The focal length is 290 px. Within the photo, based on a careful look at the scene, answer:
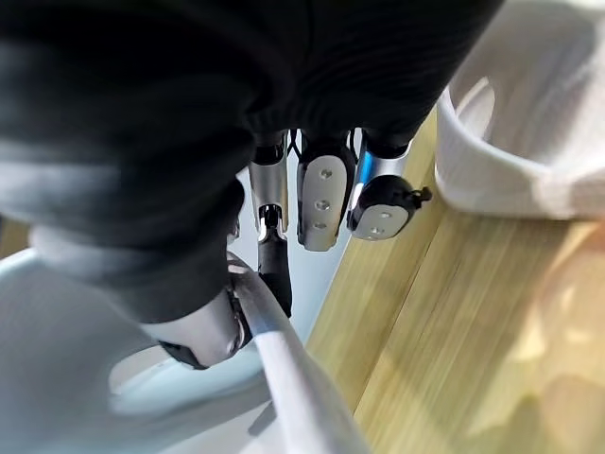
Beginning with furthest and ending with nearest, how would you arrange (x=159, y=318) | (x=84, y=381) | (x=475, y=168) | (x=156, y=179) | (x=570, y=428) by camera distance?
(x=475, y=168), (x=84, y=381), (x=570, y=428), (x=159, y=318), (x=156, y=179)

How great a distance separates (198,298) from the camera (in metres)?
0.069

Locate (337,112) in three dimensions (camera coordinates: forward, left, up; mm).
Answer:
(67, -10, 30)

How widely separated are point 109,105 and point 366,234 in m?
0.098

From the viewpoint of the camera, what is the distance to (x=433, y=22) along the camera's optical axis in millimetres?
47

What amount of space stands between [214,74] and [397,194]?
0.076 m

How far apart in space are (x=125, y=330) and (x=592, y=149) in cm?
24.4

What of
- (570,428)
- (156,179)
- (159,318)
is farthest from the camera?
(570,428)

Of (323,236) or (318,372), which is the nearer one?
(318,372)

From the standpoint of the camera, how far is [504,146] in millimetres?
166

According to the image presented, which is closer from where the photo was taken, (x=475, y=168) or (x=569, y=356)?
(x=569, y=356)

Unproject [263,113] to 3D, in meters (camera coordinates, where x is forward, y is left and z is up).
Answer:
(0.063, 0.007, 0.028)

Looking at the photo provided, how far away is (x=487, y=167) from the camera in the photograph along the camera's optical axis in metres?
0.147

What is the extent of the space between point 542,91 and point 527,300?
0.110 m

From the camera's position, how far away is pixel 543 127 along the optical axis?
5.86 inches

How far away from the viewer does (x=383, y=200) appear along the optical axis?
101mm

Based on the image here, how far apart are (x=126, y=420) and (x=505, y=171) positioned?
8.95 inches

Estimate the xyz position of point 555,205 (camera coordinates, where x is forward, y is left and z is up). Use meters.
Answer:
(0.129, -0.120, 0.015)

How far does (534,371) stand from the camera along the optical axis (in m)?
0.127

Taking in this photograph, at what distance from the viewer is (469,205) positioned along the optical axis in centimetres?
17.7

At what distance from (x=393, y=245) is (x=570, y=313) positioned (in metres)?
0.155

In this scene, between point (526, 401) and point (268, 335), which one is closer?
point (268, 335)

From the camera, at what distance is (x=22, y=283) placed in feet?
0.392
